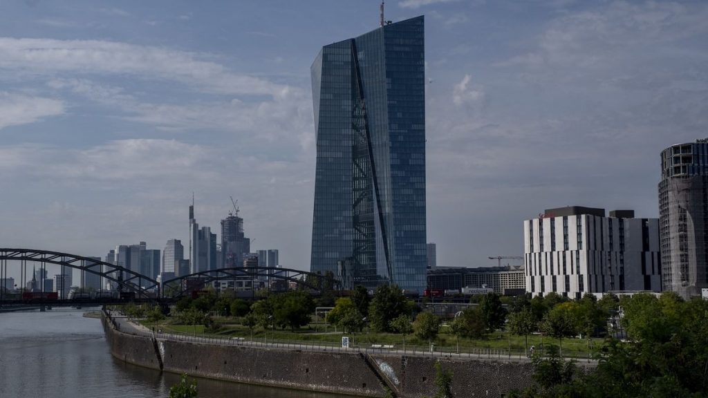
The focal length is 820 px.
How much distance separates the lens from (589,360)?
204 ft

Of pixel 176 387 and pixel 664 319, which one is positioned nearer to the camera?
pixel 176 387

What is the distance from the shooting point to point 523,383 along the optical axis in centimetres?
6194

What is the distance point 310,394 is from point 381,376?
24.4ft

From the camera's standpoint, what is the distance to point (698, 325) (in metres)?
48.5

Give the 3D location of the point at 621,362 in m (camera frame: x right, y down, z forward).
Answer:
(11.47, 7.00, 35.09)

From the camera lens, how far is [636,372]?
116 feet

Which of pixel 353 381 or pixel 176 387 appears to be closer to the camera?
pixel 176 387

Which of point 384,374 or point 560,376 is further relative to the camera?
point 384,374

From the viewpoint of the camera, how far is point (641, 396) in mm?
31391

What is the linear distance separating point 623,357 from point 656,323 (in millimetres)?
4716

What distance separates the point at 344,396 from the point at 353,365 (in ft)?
9.40

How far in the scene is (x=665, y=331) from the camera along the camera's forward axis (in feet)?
126

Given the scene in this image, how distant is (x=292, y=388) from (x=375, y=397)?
10.6m

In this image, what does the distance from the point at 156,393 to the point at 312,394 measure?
14.8 meters

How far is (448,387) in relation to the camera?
3806 cm

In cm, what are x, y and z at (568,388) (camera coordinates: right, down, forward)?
(861, 762, 3291)

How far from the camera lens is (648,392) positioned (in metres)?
31.2

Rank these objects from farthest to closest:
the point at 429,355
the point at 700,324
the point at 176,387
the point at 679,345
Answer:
the point at 429,355 → the point at 700,324 → the point at 679,345 → the point at 176,387

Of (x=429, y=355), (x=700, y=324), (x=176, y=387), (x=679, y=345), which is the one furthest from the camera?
(x=429, y=355)

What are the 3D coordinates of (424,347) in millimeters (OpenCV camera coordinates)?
(6800, 14297, 78688)

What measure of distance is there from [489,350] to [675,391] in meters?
41.1

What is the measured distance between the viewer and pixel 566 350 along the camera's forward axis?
74438mm
